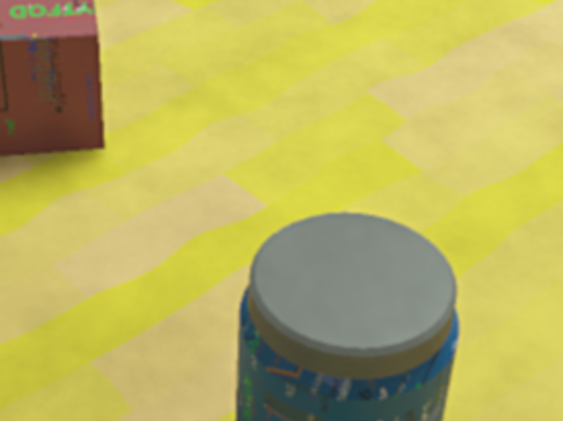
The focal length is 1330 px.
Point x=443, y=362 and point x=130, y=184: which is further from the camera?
Of point x=443, y=362 and point x=130, y=184, the more remote from the camera is point x=130, y=184.
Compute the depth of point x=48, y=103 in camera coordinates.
The camera depth at point x=48, y=103 is 701 mm.
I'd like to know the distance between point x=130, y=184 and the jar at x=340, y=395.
The distance of point x=130, y=184 from the jar at x=340, y=395 is about 288 mm.
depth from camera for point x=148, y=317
Point x=148, y=317 lies at roughly 631 mm from the camera.
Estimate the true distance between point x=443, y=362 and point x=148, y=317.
Point x=443, y=362 and point x=148, y=317 sit about 209 mm from each other.
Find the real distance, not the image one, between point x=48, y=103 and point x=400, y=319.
The actual distance between point x=48, y=103 and point x=400, y=319 is close to 315 mm.
